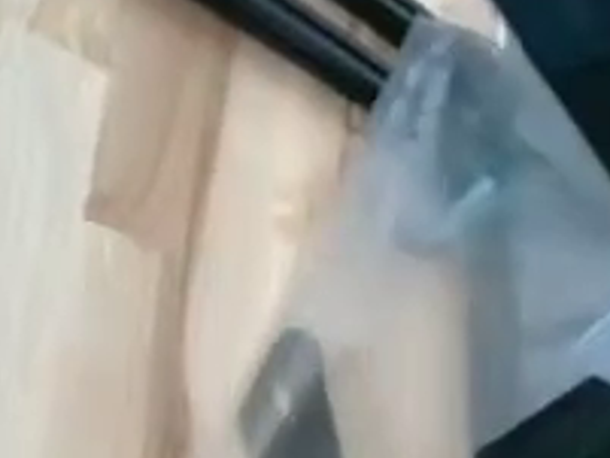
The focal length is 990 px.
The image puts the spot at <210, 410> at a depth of 40.6 cm.
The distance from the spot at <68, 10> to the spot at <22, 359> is 14.1 cm.
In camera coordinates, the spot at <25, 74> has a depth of 39.8 cm.
